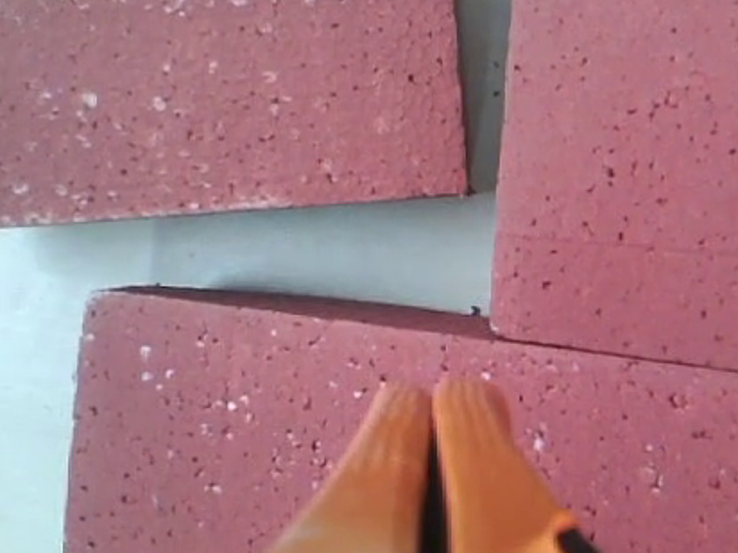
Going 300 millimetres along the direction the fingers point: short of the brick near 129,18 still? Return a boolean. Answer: false
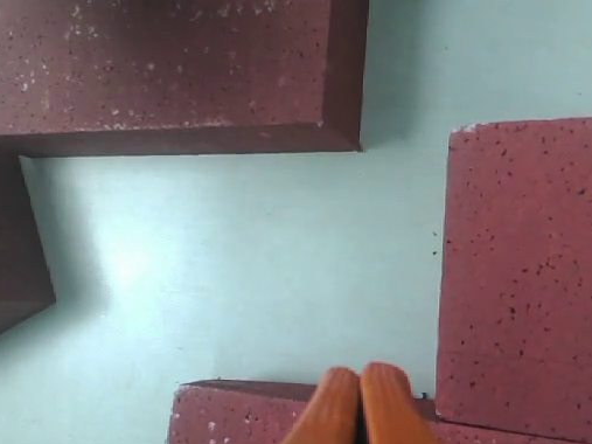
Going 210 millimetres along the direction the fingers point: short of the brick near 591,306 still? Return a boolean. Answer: false
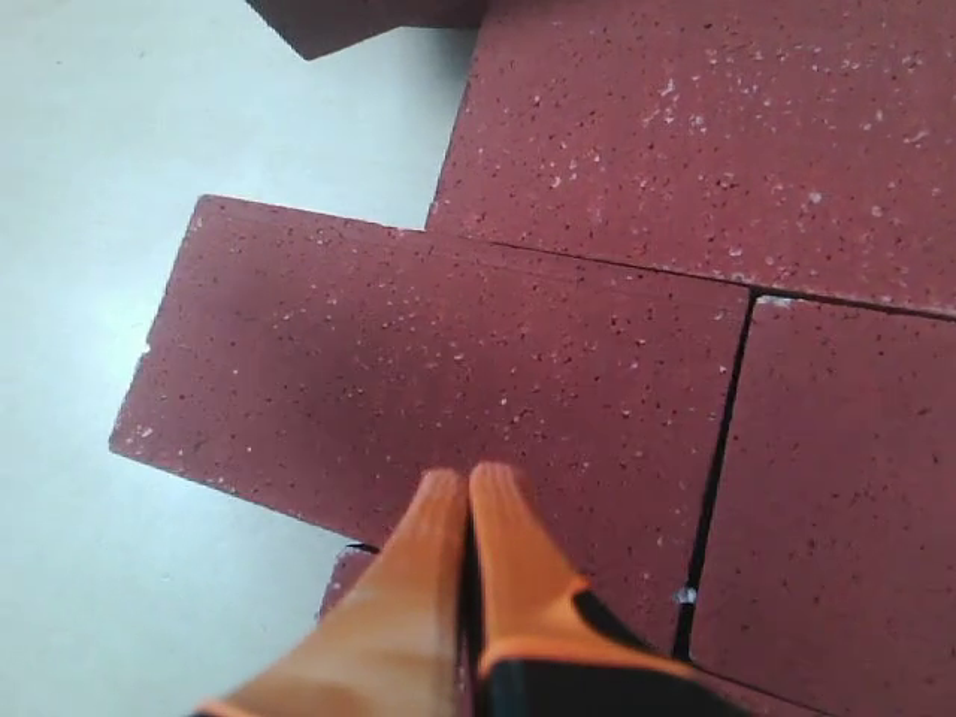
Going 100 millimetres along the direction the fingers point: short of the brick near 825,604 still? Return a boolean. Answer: false
